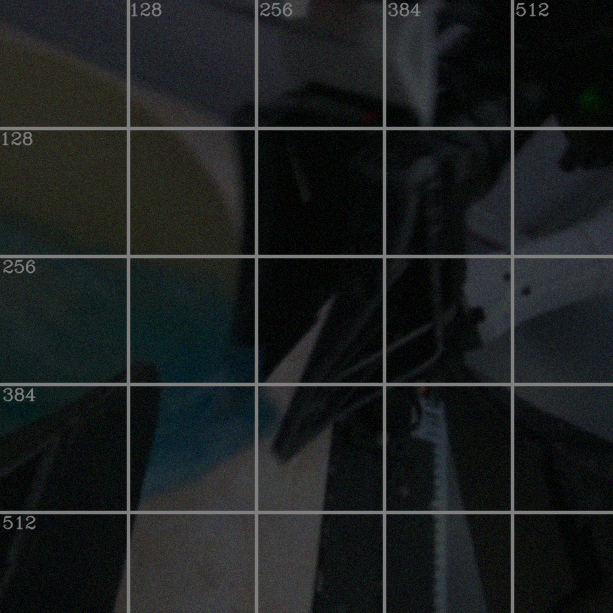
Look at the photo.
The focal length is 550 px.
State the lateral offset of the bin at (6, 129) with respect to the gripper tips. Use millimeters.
left: 151 mm
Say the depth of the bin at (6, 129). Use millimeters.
279 mm
